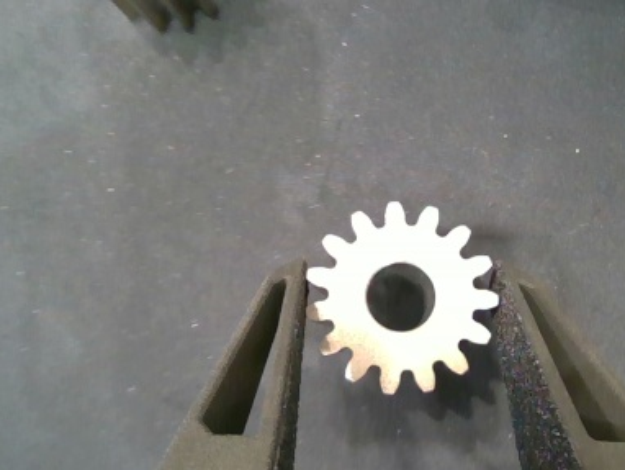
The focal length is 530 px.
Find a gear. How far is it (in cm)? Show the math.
Pixel: (403, 261)
Opposite edges: (403, 208), (403, 372)
Span in pixels = 372 - 208 = 164 px
Real span ≈ 3.6 cm
Depth = focal length × real span / span in pixels = 530 × 3.6 / 164 = 11.6 cm
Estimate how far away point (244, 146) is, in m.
0.155
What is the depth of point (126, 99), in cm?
15.5
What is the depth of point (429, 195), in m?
0.155
